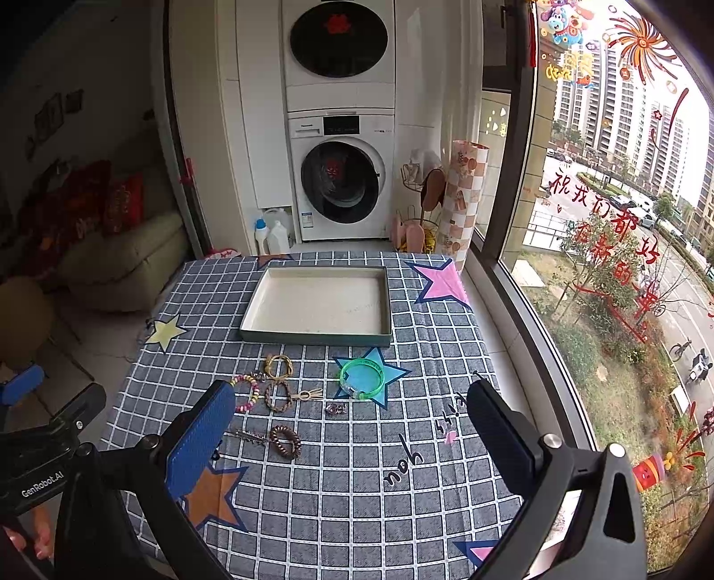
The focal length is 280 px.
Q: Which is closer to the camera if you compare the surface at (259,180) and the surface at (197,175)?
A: Pretty sure it's the surface at (197,175).
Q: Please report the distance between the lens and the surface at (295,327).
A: 55 cm, roughly.
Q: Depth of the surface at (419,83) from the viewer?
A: About 112 cm.
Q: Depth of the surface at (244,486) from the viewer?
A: Close to 32 cm.
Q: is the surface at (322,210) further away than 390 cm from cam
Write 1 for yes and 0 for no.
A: 0
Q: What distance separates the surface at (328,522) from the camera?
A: Depth: 29 cm.
